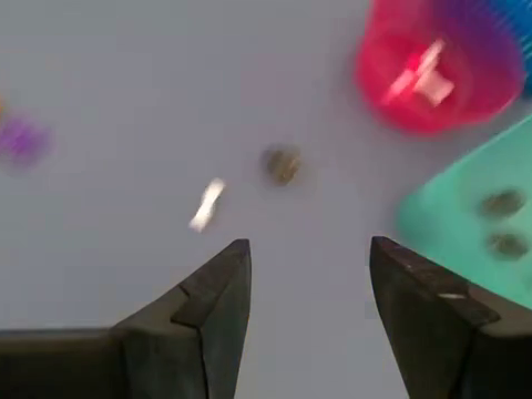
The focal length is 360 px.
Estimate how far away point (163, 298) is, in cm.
7.0
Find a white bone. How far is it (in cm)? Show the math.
Location: (207, 205)
Edge pixels: (196, 229), (219, 179)
Apparent span = √((219 - 196)² + (229 - 179)²) = 55 px
Actual span ≈ 3.5 cm
Depth = focal length × actual span / apparent span = 360 × 3.5 / 55 = 22.9 cm
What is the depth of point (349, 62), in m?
0.278
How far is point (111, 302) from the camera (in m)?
0.199
